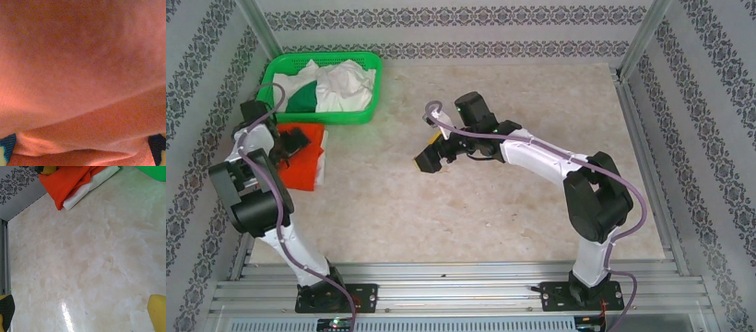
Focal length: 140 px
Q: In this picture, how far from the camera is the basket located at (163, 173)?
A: About 27.7cm.
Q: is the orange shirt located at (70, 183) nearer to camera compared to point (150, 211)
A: No.
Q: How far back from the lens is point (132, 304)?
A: About 22.2cm.
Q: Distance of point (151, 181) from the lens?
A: About 32.1cm.
